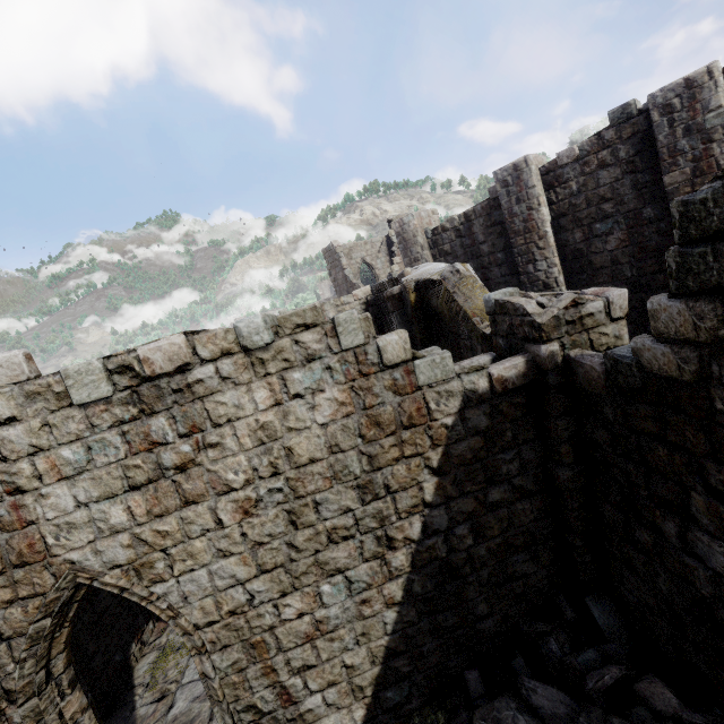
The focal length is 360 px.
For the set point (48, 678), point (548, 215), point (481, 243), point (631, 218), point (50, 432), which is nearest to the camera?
point (50, 432)

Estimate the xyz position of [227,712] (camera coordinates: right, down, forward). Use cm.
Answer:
(-184, 481, 497)

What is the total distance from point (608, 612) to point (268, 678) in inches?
196

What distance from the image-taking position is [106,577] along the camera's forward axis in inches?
175

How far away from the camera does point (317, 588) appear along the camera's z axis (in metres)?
5.05

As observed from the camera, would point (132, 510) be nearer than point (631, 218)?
Yes

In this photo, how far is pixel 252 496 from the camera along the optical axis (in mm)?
4699

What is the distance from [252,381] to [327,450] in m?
1.33

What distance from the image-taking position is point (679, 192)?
9320 mm

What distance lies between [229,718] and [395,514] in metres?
3.60

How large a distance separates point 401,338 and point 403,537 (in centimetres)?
285

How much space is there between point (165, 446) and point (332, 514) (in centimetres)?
232

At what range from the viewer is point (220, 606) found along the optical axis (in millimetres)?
4844

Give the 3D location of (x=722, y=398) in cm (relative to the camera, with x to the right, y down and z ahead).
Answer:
(306, 31, 307)

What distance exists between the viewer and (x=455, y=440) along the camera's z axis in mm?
5117

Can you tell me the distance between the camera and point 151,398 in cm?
442

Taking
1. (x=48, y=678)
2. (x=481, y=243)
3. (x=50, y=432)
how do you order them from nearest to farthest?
(x=50, y=432), (x=48, y=678), (x=481, y=243)

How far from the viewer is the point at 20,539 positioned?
4301 millimetres

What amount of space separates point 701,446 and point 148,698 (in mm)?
10351

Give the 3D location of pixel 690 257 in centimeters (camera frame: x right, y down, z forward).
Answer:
(264, -84, 291)

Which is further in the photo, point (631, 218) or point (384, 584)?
point (631, 218)

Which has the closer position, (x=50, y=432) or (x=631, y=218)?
(x=50, y=432)

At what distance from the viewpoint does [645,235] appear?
10.4m
